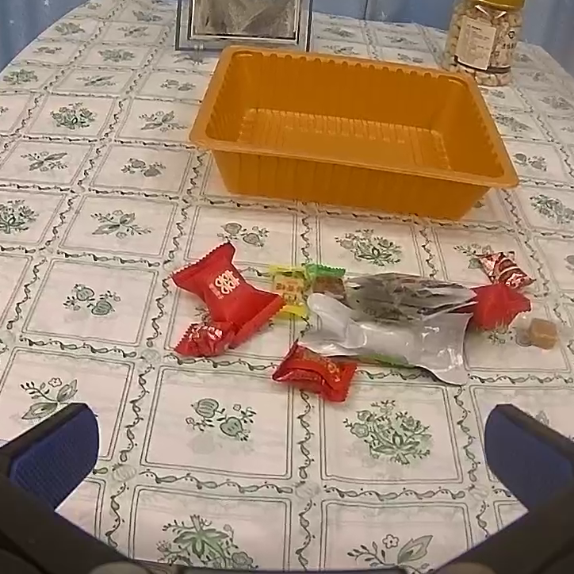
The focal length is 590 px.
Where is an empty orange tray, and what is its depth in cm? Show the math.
Pixel: (475, 153)
Edges: (197, 113), (506, 152)
Apparent size = sqrt((506 - 197)^2 + (152 - 113)^2) = 311 px
Real size: about 27.4 cm
Distance from the camera = focal length * real size / apparent size = 590 * 27.4 / 311 = 52.0 cm
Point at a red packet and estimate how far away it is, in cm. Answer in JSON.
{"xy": [229, 292], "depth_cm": 39.3}
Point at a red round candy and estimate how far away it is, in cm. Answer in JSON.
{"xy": [499, 308], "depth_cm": 38.3}
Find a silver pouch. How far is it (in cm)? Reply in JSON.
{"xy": [396, 339], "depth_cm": 37.8}
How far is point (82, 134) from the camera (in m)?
0.574
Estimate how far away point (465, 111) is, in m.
0.588
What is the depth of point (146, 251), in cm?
45.0
